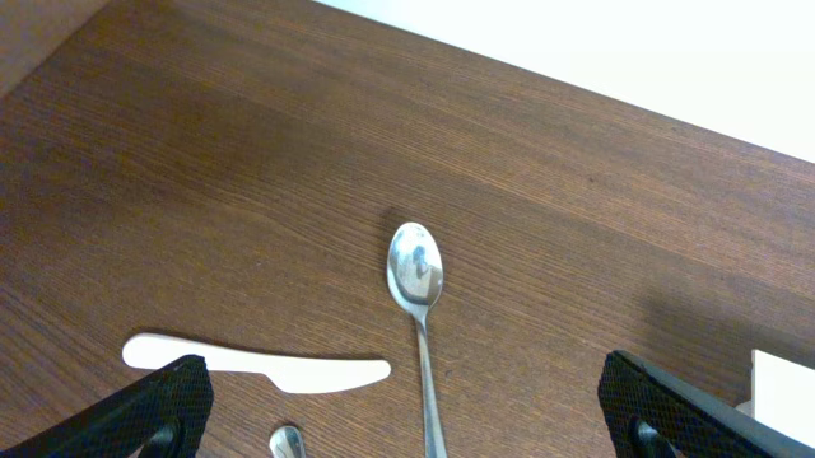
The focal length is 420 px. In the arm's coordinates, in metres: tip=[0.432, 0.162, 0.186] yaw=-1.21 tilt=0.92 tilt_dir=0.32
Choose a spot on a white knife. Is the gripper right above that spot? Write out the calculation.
White knife: pixel (303, 375)
Where the gripper would land: (390, 415)
Gap right in the image ≈ -0.058 m
Gap up in the image ≈ 0.024 m
Image right, in the arm's axes = (cos(yaw), sin(yaw)) = (cos(-1.21), sin(-1.21)) = (0.353, -0.936)
Image up, in the arm's axes = (-sin(yaw), cos(yaw)) = (0.936, 0.353)
Move = gap right × image right + gap up × image up = -0.058 × (0.353, -0.936) + 0.024 × (0.936, 0.353) = (0.002, 0.063) m
Goal = tip + move = (0.432, 0.162) + (0.002, 0.063) = (0.434, 0.225) m
Length of the move = √(0.002² + 0.063²) = 0.063 m
Lined up (within 0.02 m)? 0.063 ≥ 0.02, so no
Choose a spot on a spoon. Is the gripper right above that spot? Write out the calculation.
Spoon: pixel (414, 258)
Where the gripper would land: (390, 415)
Gap right in the image ≈ 0.014 m
Gap up in the image ≈ 0.103 m
Image right, in the arm's axes = (cos(yaw), sin(yaw)) = (cos(-1.21), sin(-1.21)) = (0.353, -0.936)
Image up, in the arm's axes = (-sin(yaw), cos(yaw)) = (0.936, 0.353)
Move = gap right × image right + gap up × image up = 0.014 × (0.353, -0.936) + 0.103 × (0.936, 0.353) = (0.101, 0.023) m
Goal = tip + move = (0.432, 0.162) + (0.101, 0.023) = (0.533, 0.185) m
Length of the move = √(0.101² + 0.023²) = 0.104 m
Lined up (within 0.02 m)? 0.104 ≥ 0.02, so no
